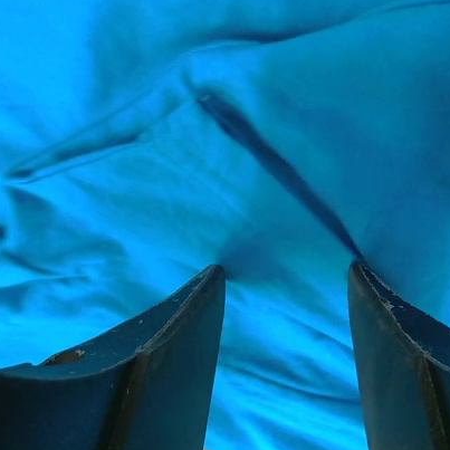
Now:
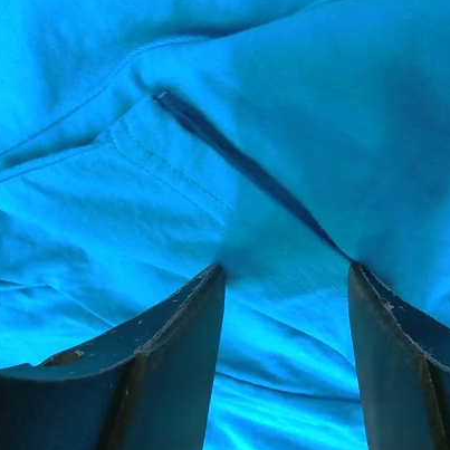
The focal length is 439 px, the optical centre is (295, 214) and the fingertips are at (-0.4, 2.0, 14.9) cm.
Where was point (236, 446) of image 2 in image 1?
[256, 445]
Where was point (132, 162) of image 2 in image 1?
[171, 161]
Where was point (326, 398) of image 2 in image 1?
[350, 401]
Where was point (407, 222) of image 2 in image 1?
[436, 231]
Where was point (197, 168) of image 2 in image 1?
[232, 170]
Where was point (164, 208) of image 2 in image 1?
[197, 208]
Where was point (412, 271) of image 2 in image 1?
[439, 281]
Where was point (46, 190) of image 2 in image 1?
[87, 187]
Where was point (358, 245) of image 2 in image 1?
[385, 252]
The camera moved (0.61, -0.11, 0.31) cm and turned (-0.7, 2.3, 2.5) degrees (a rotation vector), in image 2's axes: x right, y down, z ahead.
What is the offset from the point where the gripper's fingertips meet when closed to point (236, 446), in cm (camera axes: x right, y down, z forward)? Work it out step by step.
Same point in image 1: (256, 445)
Lens distortion: small, but the shift is too small to rely on once the turn is undone
Depth ≈ 21.2 cm
Right of the camera = (x - centre x) * depth / focal length = (236 - 295) * 21.2 / 439 = -2.8 cm
Down from the camera = (y - centre y) * depth / focal length = (446 - 214) * 21.2 / 439 = 11.2 cm
From the fingertips = (right, down, depth) - fingertips = (-2.8, 11.2, 21.2) - (-0.4, 2.0, 14.9) = (-2.4, 9.2, 6.3) cm
If I closed now, would that point be between the fingertips? no
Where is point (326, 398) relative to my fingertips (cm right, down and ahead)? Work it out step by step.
Same point in image 1: (350, 401)
Lens distortion: small
Without the rotation = (350, 401) rotated by (0.7, -2.3, -2.5) degrees = (340, 392)
Shift in x = 340 - 326 = 14 px
Pixels from centre = 340 - 295 = 45 px
Depth = (focal length * move right - pixels from centre * move ahead) / shift = (439 * 0.61 - 45 * 0.31) / 14 = (267.79 - 13.95) / 14 = 253.84 / 14 = 18.1 cm
Right of the camera = (x - centre x) * depth / focal length = (326 - 295) * 18.1 / 439 = 1.3 cm
Down from the camera = (y - centre y) * depth / focal length = (398 - 214) * 18.1 / 439 = 7.6 cm
From the fingertips = (right, down, depth) - fingertips = (1.3, 7.6, 18.1) - (-0.4, 2.0, 14.9) = (1.7, 5.6, 3.2) cm
If I closed now, would that point be between the fingertips? no
